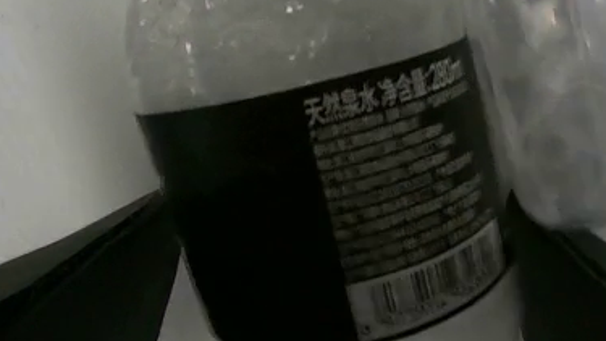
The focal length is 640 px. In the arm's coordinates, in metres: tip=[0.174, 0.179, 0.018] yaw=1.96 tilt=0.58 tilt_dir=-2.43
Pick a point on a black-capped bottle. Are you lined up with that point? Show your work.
Black-capped bottle: at (322, 173)
Going straight down, the gripper lands at: (343, 204)
Offset right in the image ≈ 0.008 m (measured parallel to the ground, though from here the point appears left of the landing spot)
Offset up in the image ≈ 0.028 m
Image right, in the arm's axes = (cos(yaw), sin(yaw)) = (cos(1.96), sin(1.96)) = (-0.379, 0.925)
Image up, in the arm's axes = (-sin(yaw), cos(yaw)) = (-0.925, -0.379)
Move = offset right · image right + offset up · image up = 0.008 · (-0.379, 0.925) + 0.028 · (-0.925, -0.379) = (-0.029, -0.003) m
New position = tip + move = (0.174, 0.179) + (-0.029, -0.003) = (0.145, 0.176) m
Distance to move = √((-0.029)² + (-0.003)²) = 0.029 m
Lined up (within 0.02 m)? 0.029 ≥ 0.02, so no
